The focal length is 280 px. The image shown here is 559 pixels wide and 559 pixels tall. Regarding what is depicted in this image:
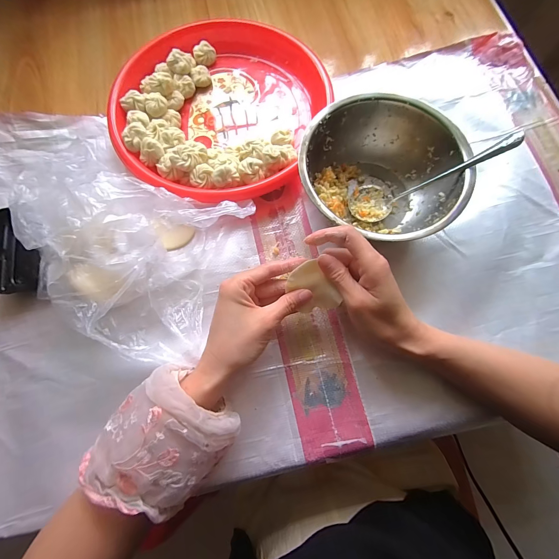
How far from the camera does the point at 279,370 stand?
316 millimetres

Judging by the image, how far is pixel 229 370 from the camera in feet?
0.836

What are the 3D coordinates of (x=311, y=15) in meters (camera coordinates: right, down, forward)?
(0.055, -0.451, 0.482)

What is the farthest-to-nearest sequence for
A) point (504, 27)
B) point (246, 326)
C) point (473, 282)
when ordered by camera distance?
point (504, 27) → point (473, 282) → point (246, 326)

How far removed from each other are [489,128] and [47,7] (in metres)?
0.751

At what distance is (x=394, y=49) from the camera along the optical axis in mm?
456

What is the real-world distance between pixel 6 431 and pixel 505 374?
507mm

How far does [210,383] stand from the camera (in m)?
0.250

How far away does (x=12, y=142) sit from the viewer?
1.255 ft

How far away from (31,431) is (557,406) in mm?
515

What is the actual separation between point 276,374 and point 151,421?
13.3 cm

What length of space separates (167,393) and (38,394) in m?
0.187

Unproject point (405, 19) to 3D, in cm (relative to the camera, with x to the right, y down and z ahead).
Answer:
(21.4, -44.1, 47.8)

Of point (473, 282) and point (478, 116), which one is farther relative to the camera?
point (478, 116)

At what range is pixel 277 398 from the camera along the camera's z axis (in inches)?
12.11

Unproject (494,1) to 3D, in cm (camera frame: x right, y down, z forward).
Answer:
(36.3, -47.0, 47.6)

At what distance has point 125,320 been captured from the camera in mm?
326

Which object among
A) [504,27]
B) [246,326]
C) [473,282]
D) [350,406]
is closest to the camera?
[246,326]

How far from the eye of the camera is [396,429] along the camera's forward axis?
11.72 inches

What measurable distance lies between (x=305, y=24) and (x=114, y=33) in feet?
1.051

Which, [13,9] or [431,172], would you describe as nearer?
[431,172]

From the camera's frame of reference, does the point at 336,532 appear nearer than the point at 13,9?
Yes

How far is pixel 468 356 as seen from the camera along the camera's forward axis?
266 mm
